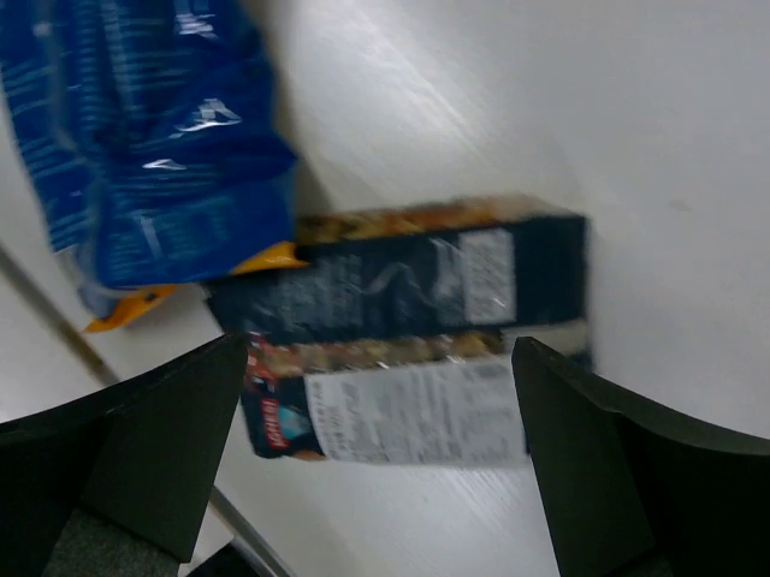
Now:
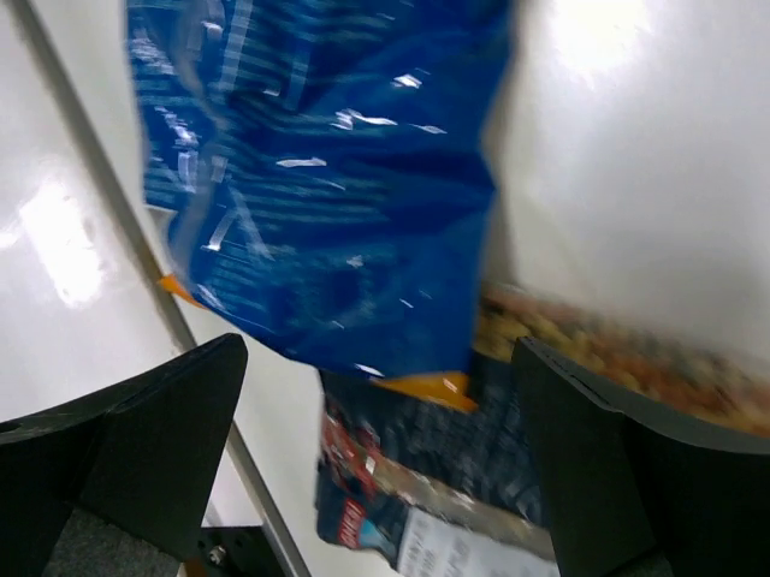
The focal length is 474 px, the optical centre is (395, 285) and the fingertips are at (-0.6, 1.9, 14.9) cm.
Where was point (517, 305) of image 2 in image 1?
[332, 218]
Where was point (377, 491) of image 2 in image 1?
[279, 378]
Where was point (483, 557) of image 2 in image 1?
[366, 390]
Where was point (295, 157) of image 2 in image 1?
[149, 162]
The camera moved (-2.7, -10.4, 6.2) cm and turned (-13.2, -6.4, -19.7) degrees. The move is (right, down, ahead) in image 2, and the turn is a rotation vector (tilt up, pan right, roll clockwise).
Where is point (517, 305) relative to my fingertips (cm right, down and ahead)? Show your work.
Same point in image 1: (332, 218)
Lens distortion: small
Corrected for the turn = (332, 218) rotated by (13.2, 6.4, 19.7) degrees = (429, 94)
Disparity in y = 94 − 305 = -211 px
Pixels from centre = 94 − 285 = -191 px
Depth = (focal length × move down − pixels from centre × move ahead) / disparity = (474 × (-10.4) − (-191) × 6.2) / (-211) = (-4929.6 − (-1184.2)) / (-211) = -3745.4 / (-211) = 17.8 cm
Right of the camera = (x − centre x) × depth / focal length = (517 − 395) × 17.8 / 474 = 4.6 cm
Down from the camera = (y − centre y) × depth / focal length = (305 − 285) × 17.8 / 474 = 0.8 cm
Offset = (right, down, depth) − fingertips = (4.6, 0.8, 17.8) − (-0.6, 1.9, 14.9) = (5.2, -1.1, 2.9) cm
Between the fingers? no
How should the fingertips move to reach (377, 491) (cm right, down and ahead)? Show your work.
Same point in image 1: (279, 378)
Lens distortion: small
Corrected for the turn = (279, 378) rotated by (13.2, 6.4, 19.7) degrees = (329, 235)
Disparity in y = 235 − 491 = -256 px
Pixels from centre = 235 − 285 = -50 px
Depth = (focal length × move down − pixels from centre × move ahead) / disparity = (474 × (-10.4) − (-50) × 6.2) / (-256) = (-4929.6 − (-310)) / (-256) = -4619.6 / (-256) = 18.0 cm
Right of the camera = (x − centre x) × depth / focal length = (377 − 395) × 18.0 / 474 = -0.7 cm
Down from the camera = (y − centre y) × depth / focal length = (491 − 285) × 18.0 / 474 = 7.8 cm
Offset = (right, down, depth) − fingertips = (-0.7, 7.8, 18.0) − (-0.6, 1.9, 14.9) = (-0.1, 5.9, 3.1) cm
Between the fingers? no
